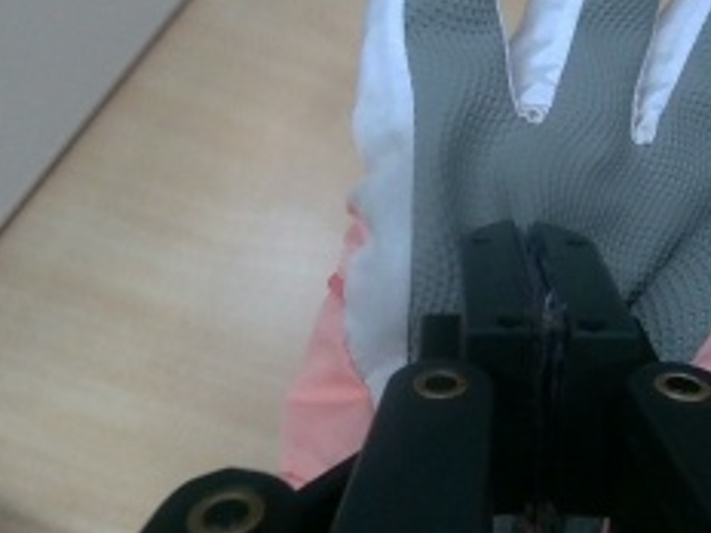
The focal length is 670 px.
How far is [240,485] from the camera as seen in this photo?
6.3 centimetres

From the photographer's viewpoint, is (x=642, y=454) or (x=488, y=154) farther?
(x=488, y=154)

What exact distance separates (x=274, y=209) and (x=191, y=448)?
8.7cm

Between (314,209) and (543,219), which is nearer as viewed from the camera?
(543,219)

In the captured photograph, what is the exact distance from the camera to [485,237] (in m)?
0.10

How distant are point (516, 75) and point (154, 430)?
0.505ft

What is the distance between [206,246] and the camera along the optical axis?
24.6 cm

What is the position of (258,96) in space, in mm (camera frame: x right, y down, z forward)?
(-38, -69, 277)

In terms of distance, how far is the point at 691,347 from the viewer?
0.371 feet

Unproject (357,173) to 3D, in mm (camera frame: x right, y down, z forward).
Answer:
(2, -35, 253)

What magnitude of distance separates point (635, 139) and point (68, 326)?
0.19 m

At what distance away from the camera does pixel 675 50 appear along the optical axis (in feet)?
0.42

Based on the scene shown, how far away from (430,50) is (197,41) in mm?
190

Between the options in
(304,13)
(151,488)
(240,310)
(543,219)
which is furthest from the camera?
(304,13)

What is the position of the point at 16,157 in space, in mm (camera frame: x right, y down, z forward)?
(-118, -39, 254)

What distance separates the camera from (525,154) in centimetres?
12.7

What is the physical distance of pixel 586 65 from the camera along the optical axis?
0.13 m

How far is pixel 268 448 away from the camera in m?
0.21

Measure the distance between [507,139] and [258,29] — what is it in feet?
0.65

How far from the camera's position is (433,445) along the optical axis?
0.06 m

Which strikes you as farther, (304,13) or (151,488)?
(304,13)

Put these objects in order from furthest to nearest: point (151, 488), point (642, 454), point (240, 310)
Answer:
point (240, 310) > point (151, 488) > point (642, 454)
